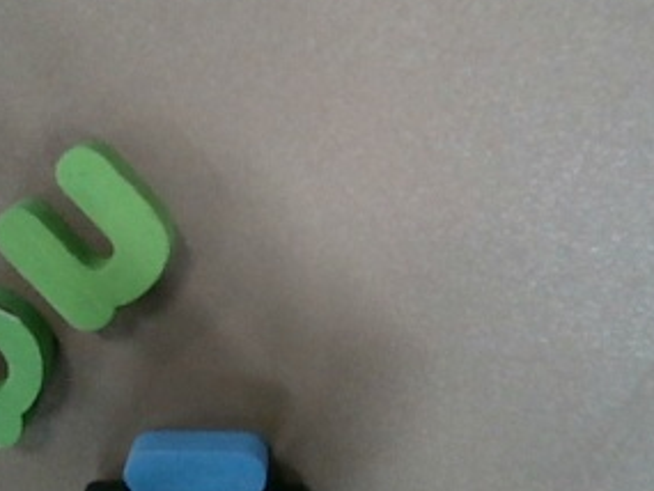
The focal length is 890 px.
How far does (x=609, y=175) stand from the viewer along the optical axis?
0.14 m

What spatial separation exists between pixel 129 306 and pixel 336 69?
5.1 centimetres

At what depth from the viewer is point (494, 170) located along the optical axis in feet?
0.47

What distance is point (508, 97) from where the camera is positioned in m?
0.14

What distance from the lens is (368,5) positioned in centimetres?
13.6

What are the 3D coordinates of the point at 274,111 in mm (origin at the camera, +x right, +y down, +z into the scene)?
(-9, -21, 140)

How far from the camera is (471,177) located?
144 millimetres

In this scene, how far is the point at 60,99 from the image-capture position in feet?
0.45

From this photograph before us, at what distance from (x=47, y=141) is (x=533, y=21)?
0.256 feet

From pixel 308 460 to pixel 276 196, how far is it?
0.154ft

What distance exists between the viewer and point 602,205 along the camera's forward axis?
0.15 metres

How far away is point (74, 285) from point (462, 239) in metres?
0.06

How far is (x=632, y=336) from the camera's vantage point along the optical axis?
0.15m

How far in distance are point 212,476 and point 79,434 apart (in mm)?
25

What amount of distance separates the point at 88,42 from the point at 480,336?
0.08 metres

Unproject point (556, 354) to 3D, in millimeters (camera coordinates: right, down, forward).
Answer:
(38, 18, 152)

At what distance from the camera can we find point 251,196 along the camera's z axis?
0.469ft

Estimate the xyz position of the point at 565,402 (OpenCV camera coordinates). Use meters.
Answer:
(0.040, 0.027, 0.154)
